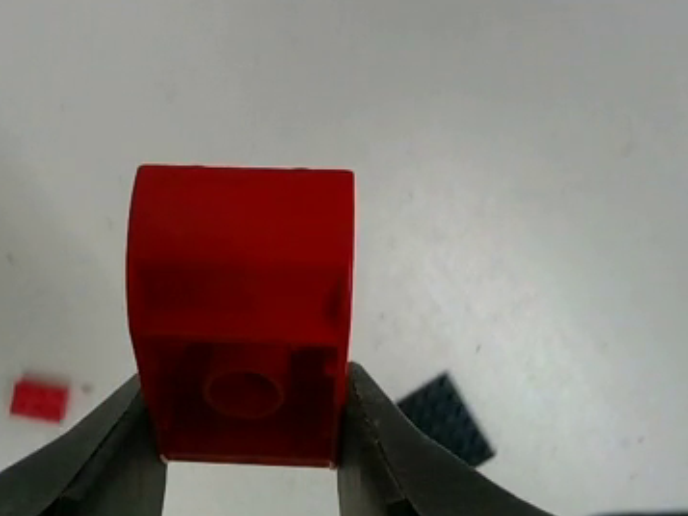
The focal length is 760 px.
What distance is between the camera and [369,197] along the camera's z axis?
0.367 meters

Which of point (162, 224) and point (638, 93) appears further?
point (638, 93)

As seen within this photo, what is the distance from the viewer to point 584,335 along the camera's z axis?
15.09 inches

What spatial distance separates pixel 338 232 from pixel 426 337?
0.877 feet

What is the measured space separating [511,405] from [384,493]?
0.307 meters

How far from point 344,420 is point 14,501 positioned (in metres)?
0.056

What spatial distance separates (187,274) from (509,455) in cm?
30.5

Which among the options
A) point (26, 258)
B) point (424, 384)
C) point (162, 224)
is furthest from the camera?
point (424, 384)

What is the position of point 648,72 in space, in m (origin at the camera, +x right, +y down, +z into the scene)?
(0.148, -0.090, 0.387)

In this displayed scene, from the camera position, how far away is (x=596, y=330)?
0.384 meters

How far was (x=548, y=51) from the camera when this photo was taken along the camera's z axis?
14.93 inches

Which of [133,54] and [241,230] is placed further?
[133,54]

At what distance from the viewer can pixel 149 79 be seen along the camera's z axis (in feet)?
1.153

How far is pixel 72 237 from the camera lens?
34.7 cm

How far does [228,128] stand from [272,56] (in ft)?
0.129

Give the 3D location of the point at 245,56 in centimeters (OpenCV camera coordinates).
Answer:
(-4.6, -9.4, 35.8)

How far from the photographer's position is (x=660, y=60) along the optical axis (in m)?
0.388

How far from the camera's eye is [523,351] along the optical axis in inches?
14.91

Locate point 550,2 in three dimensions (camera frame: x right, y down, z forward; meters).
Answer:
(0.098, -0.123, 0.379)

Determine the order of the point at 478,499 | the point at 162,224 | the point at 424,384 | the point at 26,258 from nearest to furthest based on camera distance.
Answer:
the point at 478,499
the point at 162,224
the point at 26,258
the point at 424,384

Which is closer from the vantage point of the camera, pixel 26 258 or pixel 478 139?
pixel 26 258

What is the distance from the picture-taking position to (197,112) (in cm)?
35.5

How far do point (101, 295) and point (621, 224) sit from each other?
25.4 cm
